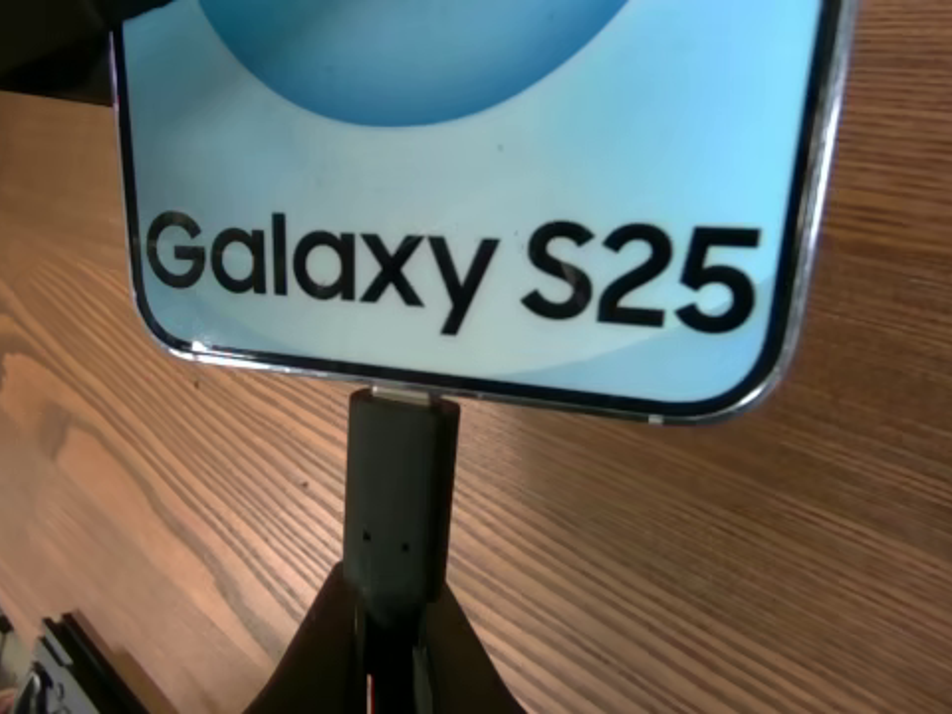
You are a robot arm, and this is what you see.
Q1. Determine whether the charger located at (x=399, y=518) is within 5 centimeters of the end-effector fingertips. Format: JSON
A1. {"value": true}

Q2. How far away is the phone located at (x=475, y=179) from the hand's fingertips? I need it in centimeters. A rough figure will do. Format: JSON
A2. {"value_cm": 6}

